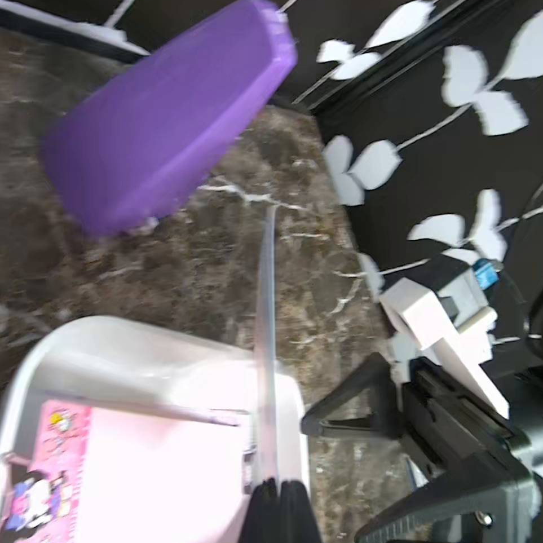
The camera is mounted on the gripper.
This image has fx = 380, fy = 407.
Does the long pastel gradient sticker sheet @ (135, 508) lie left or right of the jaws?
left
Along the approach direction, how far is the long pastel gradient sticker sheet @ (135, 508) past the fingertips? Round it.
about 11cm
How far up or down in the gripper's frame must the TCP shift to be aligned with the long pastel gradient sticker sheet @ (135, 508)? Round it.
down by 16cm
